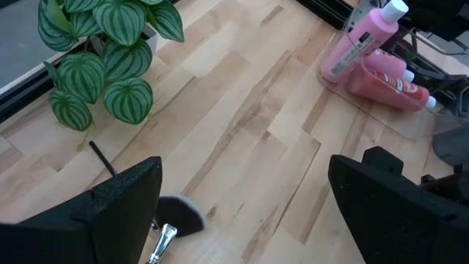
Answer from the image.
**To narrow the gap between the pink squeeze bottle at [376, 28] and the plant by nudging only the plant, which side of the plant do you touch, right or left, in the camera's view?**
left

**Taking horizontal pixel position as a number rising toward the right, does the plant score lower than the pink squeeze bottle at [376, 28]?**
yes

